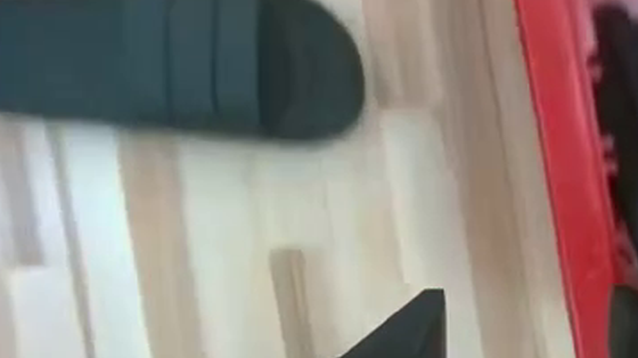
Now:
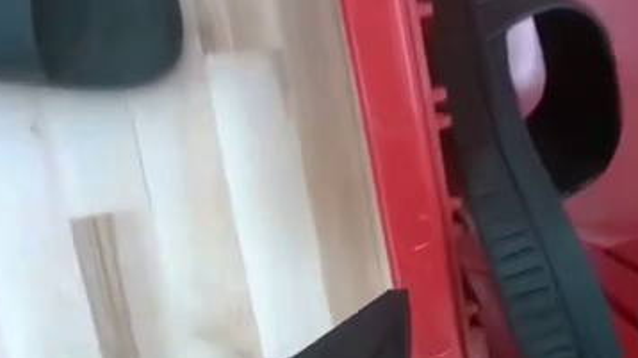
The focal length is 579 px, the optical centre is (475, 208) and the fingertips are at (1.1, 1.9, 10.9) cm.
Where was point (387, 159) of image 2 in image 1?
[563, 200]
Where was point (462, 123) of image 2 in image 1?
[624, 167]
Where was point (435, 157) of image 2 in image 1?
[605, 197]
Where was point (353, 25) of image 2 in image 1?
[537, 87]
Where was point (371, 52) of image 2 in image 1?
[551, 110]
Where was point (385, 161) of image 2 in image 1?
[562, 201]
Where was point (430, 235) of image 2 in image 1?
[601, 266]
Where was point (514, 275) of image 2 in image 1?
out of view
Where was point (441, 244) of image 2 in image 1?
[610, 275]
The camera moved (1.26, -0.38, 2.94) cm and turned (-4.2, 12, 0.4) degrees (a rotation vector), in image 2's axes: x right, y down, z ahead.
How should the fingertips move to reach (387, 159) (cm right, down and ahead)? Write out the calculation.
In image 1: (563, 200)
Lens distortion: small
Corrected for the turn = (563, 200) rotated by (4.2, -12, -0.4) degrees = (441, 157)
Disparity in x = 441 - 387 = 54 px
Pixels from centre = 441 - 475 = -34 px
Depth = (focal length × move right - pixels from centre × move ahead) / disparity = (579 × 1.26 - (-34) × 2.94) / 54 = (729.54 - (-99.96)) / 54 = 829.5 / 54 = 15.4 cm
Right of the camera = (x - centre x) × depth / focal length = (387 - 475) × 15.4 / 579 = -2.3 cm
Down from the camera = (y - centre y) × depth / focal length = (159 - 208) × 15.4 / 579 = -1.3 cm
From the fingertips = (right, down, depth) - fingertips = (-2.3, -1.3, 15.4) - (1.1, 1.9, 10.9) = (-3.4, -3.2, 4.5) cm
Would the fingertips close on that exact spot? no
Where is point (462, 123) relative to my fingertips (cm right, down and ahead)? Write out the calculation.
In image 1: (624, 167)
Lens distortion: small
Corrected for the turn = (624, 167) rotated by (4.2, -12, -0.4) degrees = (500, 125)
Disparity in x = 500 - 462 = 38 px
Pixels from centre = 500 - 475 = 25 px
Depth = (focal length × move right - pixels from centre × move ahead) / disparity = (579 × 1.26 - 25 × 2.94) / 38 = (729.54 - 73.5) / 38 = 656.04 / 38 = 17.3 cm
Right of the camera = (x - centre x) × depth / focal length = (462 - 475) × 17.3 / 579 = -0.4 cm
Down from the camera = (y - centre y) × depth / focal length = (123 - 208) × 17.3 / 579 = -2.5 cm
From the fingertips = (right, down, depth) - fingertips = (-0.4, -2.5, 17.3) - (1.1, 1.9, 10.9) = (-1.5, -4.4, 6.4) cm
Would the fingertips close on that exact spot? no
